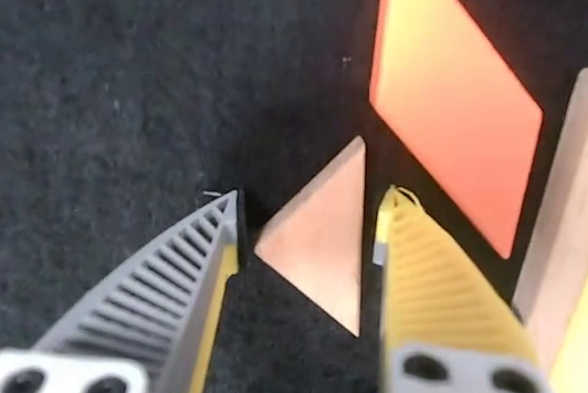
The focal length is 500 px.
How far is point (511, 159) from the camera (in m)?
0.108
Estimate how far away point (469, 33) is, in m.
0.099
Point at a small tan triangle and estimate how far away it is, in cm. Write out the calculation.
Pixel: (317, 237)
Edge pixels: (262, 232), (361, 235)
Apparent size = √((361 - 262)² + (235 - 232)²) = 99 px
Physical size ≈ 2.3 cm
Depth = focal length × physical size / apparent size = 500 × 2.3 / 99 = 11.6 cm
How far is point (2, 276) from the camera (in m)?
0.124
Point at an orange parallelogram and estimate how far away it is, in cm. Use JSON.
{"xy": [452, 110], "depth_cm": 10.3}
